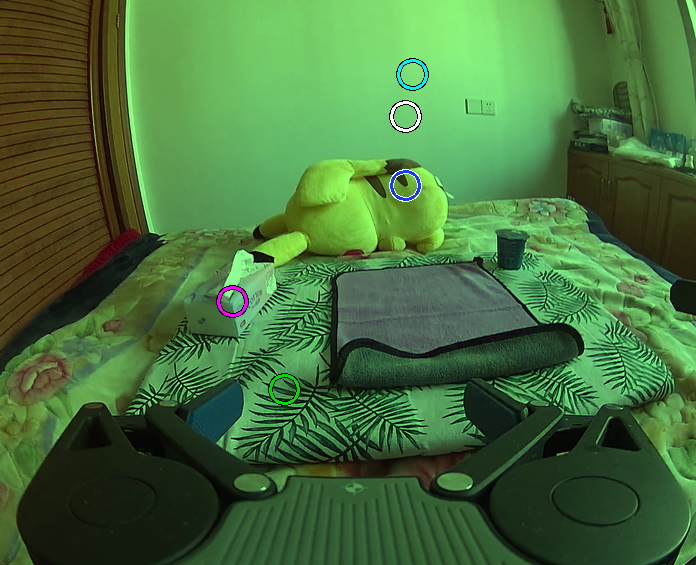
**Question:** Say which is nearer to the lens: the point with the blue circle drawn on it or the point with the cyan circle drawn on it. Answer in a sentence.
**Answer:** The point with the blue circle drawn on it, I think.

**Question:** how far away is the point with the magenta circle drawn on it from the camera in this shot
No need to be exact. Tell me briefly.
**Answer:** Approximately 44 centimetres.

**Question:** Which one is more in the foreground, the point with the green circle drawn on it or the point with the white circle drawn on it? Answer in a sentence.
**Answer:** The point with the green circle drawn on it is nearer the lens.

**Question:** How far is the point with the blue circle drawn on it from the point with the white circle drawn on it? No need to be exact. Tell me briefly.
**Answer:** Best guess: 107 centimetres.

